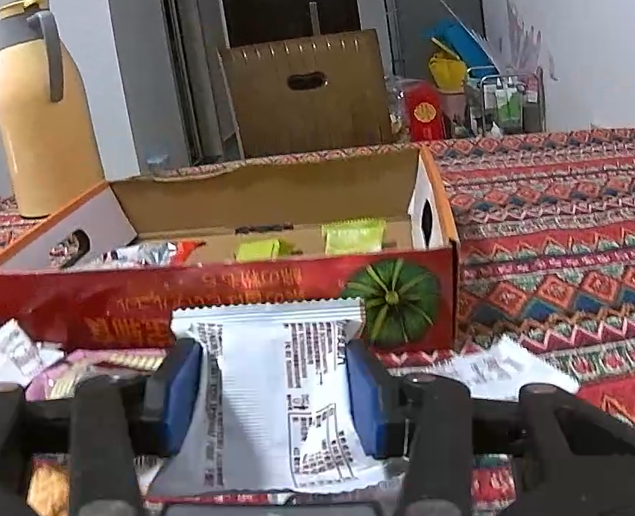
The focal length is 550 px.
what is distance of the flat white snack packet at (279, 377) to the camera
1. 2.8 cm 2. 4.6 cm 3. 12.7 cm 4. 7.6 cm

3. 12.7 cm

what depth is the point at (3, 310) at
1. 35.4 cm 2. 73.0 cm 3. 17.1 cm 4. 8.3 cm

1. 35.4 cm

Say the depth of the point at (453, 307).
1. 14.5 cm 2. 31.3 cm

2. 31.3 cm

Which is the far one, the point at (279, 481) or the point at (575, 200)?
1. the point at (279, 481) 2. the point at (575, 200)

2. the point at (575, 200)

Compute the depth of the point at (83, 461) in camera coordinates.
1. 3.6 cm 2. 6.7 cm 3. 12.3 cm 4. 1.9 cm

2. 6.7 cm

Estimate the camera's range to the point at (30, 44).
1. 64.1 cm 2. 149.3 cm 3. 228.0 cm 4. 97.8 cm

1. 64.1 cm

